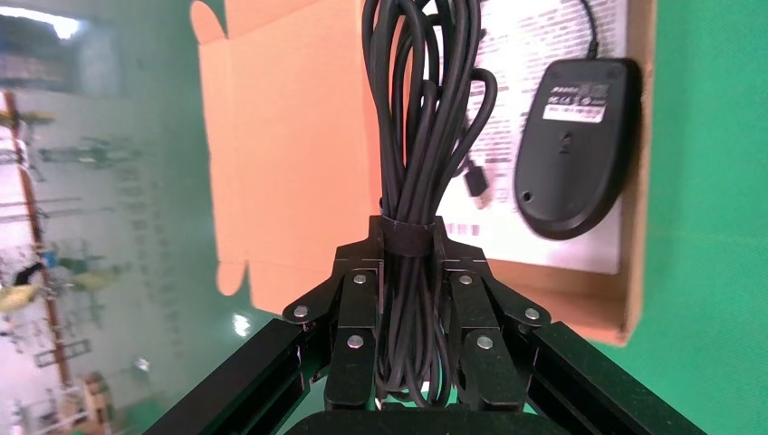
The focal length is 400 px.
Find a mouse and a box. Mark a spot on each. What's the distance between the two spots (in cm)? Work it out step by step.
Mouse: at (571, 144), depth ≈ 23.2 cm
Box: at (579, 299), depth ≈ 25.1 cm
Offset in the image plane ≈ 9.6 cm
Depth offset = 25.1 − 23.2 = 1.9 cm
Distance = √(offset in the image plane² + depth offset²) = √(9.6² + 1.9²) = 9.8 cm
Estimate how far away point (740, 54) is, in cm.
18.4
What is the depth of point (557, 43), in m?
0.233
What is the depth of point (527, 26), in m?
0.242
